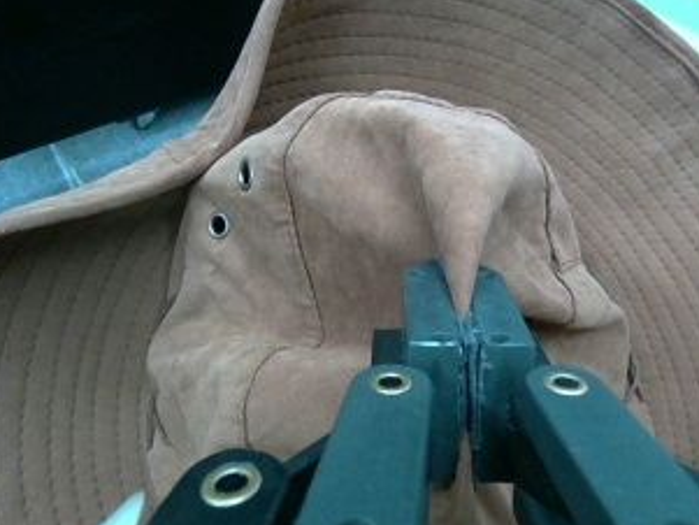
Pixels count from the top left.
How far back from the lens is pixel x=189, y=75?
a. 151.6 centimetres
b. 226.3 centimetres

a

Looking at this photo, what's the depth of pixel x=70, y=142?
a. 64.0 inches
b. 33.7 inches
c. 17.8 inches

a

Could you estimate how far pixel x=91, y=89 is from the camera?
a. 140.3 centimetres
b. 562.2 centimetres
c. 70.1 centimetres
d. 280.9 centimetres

a

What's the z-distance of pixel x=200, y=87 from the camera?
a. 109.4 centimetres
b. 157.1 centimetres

b

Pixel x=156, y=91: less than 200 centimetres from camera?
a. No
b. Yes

b

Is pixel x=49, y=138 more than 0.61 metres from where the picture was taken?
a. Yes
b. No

a

